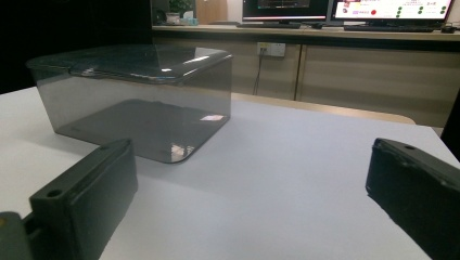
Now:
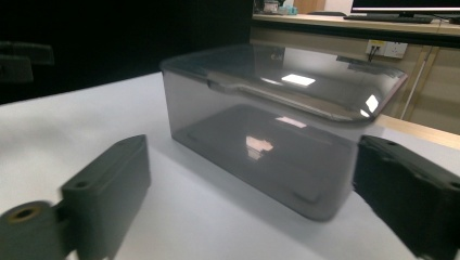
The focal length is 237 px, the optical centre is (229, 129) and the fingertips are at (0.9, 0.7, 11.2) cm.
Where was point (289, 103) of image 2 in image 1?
[125, 75]
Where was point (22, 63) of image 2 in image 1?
out of view
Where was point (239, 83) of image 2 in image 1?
[92, 68]
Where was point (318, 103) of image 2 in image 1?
[145, 72]
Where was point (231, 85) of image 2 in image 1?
[86, 70]
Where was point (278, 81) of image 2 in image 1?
[124, 63]
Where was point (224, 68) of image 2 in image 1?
[82, 59]
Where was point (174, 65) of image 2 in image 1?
[39, 62]
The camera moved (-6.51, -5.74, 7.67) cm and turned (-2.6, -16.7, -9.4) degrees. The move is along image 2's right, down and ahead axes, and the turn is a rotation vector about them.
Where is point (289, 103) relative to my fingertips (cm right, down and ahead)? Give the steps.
Same point in image 1: (125, 75)
Lens distortion: small
Without the rotation = (125, 75) rotated by (2.6, 16.7, 9.4) degrees = (209, 58)
Shift in x = 209 - 289 = -80 px
Pixels from centre = 209 - 229 = -20 px
Depth = (focal length * move right - pixels from centre * move ahead) / shift = (237 * (-6.51) - (-20) * 7.67) / (-80) = (-1542.87 - (-153.4)) / (-80) = -1389.47 / (-80) = 17.4 cm
Right of the camera = (x - centre x) * depth / focal length = (289 - 229) * 17.4 / 237 = 4.4 cm
Down from the camera = (y - centre y) * depth / focal length = (103 - 129) * 17.4 / 237 = -1.9 cm
From the fingertips = (right, down, depth) - fingertips = (4.4, -1.9, 17.4) - (0.9, 0.7, 11.2) = (3.5, -2.6, 6.2) cm
Is that point where the fingertips would close? no
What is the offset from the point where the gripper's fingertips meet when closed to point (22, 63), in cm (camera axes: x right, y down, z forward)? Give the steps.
Same point in image 1: out of view, so can't triangulate
Estimated depth ~ 22.2 cm
Right of the camera ~ -19.7 cm
Down from the camera ~ -6.3 cm
From the fingertips = (right, down, depth) - fingertips = (-19.7, -6.3, 22.2) - (0.9, 0.7, 11.2) = (-20.6, -7.0, 11.0) cm
Is that point where the fingertips would close? no
